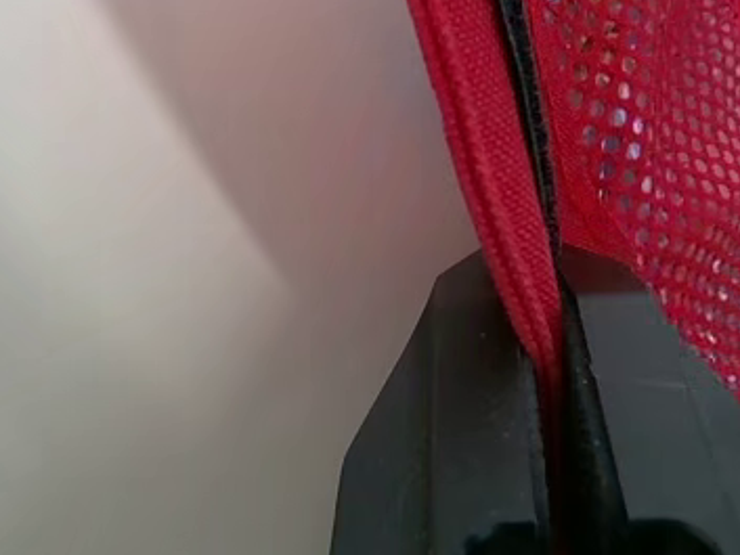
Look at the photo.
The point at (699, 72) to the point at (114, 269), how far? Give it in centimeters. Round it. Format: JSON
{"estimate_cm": 10}
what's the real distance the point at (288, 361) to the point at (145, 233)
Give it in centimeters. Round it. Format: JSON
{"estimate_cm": 2}
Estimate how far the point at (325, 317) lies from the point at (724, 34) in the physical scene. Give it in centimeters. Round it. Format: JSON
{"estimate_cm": 11}
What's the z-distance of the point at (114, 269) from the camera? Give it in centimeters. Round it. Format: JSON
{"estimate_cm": 8}
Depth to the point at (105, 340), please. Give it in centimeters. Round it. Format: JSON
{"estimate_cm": 8}
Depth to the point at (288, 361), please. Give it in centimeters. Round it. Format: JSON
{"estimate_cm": 9}
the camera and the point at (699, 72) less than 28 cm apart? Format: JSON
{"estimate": true}
